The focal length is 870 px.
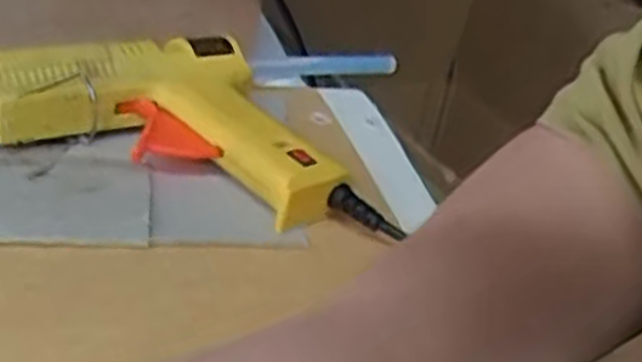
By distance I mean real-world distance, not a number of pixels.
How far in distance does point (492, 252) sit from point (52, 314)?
7.07 inches

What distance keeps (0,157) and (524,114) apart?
5.697 ft

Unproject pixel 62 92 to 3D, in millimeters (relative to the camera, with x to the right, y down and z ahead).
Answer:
(-131, -45, 432)

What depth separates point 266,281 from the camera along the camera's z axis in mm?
379

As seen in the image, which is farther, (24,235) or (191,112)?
(191,112)

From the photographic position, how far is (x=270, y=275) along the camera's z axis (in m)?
0.38

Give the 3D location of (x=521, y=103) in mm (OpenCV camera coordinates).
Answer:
(436, -168, 1995)

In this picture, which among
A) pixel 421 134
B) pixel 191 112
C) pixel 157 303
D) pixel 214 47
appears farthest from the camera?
pixel 421 134

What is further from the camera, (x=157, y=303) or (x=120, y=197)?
(x=120, y=197)

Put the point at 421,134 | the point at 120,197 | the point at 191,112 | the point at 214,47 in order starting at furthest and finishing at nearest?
the point at 421,134 > the point at 214,47 > the point at 191,112 > the point at 120,197

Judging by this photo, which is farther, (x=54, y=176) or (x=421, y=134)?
(x=421, y=134)

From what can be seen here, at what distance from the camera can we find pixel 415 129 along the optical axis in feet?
5.81

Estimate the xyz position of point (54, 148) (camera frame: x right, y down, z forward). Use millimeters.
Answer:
(-139, -17, 439)

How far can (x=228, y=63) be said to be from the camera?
0.50 metres

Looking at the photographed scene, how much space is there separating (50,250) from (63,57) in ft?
0.40

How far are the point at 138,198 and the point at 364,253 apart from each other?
111mm

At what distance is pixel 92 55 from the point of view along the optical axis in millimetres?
458

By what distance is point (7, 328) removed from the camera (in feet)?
1.07

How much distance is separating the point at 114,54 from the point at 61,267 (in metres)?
0.15

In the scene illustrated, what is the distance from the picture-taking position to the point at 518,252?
0.26m

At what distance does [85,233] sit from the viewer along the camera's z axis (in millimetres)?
379

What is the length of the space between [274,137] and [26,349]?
17.5 centimetres

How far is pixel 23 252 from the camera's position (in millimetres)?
362
